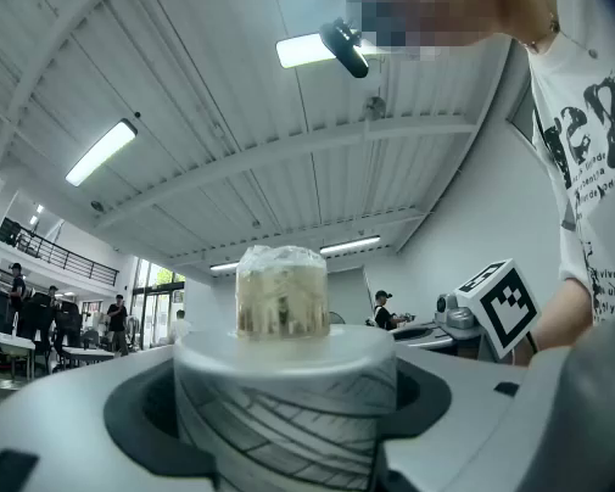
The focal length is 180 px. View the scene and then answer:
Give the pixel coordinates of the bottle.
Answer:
(285, 418)

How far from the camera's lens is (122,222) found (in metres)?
2.34

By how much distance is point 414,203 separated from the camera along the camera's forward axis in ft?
11.57

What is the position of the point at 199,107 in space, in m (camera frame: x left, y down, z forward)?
(0.977, -1.327, 1.324)

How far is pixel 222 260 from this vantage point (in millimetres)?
4408

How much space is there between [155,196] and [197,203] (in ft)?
2.19

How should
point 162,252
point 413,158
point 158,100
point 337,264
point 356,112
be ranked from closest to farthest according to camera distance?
1. point 158,100
2. point 356,112
3. point 413,158
4. point 162,252
5. point 337,264

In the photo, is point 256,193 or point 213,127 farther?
point 256,193

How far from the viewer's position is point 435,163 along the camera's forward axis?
8.432 feet

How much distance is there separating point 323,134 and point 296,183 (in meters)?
0.85

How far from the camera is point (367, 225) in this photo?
3.61 metres

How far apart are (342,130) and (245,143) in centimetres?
106.8

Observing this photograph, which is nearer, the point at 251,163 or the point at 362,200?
the point at 251,163

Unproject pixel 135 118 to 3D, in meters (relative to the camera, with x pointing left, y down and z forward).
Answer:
(1.640, -1.297, 1.146)

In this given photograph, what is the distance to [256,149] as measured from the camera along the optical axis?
1857mm

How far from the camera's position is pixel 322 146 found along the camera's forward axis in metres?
1.86

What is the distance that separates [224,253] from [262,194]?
2075 millimetres

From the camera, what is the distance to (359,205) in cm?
329.1
